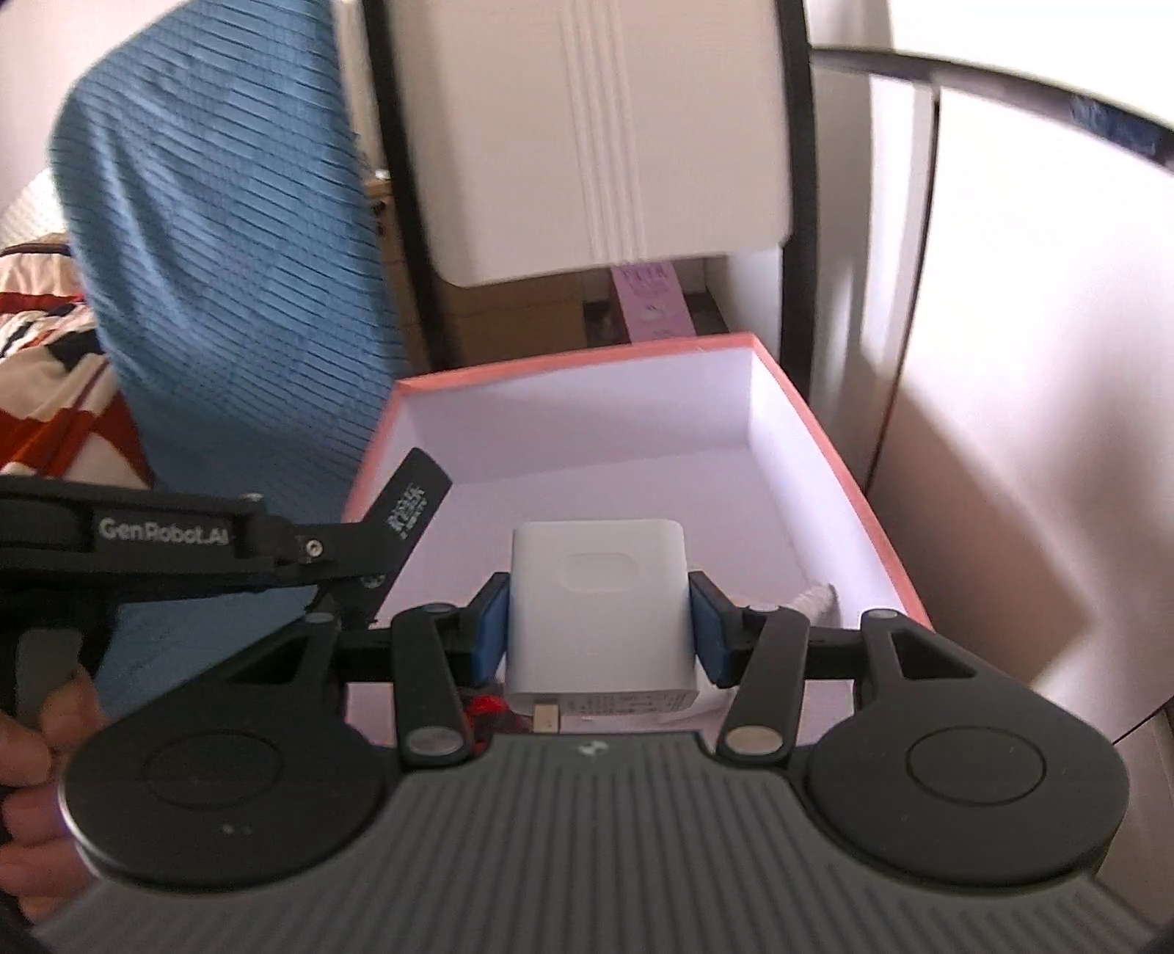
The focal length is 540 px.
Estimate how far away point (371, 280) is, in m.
0.37
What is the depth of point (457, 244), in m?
0.37
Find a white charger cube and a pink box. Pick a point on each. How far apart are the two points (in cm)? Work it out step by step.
White charger cube: pixel (601, 624), depth ≈ 11.1 cm
Pink box: pixel (646, 293), depth ≈ 116.2 cm
Difference in the image plane ≈ 42.3 cm
Depth difference = 116.2 - 11.1 = 105.1 cm
Distance = √(difference in the image plane² + depth difference²) = √(42.3² + 105.1²) = 113.3 cm
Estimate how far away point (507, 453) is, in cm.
43.3
